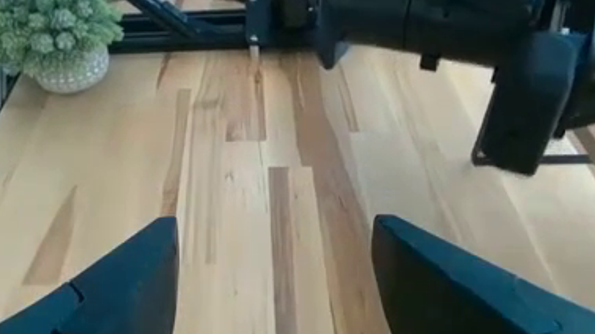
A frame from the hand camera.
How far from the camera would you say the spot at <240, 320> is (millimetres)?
~399 millimetres
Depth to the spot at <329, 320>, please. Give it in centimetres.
~40.3 centimetres
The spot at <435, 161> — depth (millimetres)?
~532 millimetres
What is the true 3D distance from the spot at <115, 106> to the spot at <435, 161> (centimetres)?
~36.2 centimetres
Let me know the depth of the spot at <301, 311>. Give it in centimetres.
~40.7 centimetres
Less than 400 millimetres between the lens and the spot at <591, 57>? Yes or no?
Yes
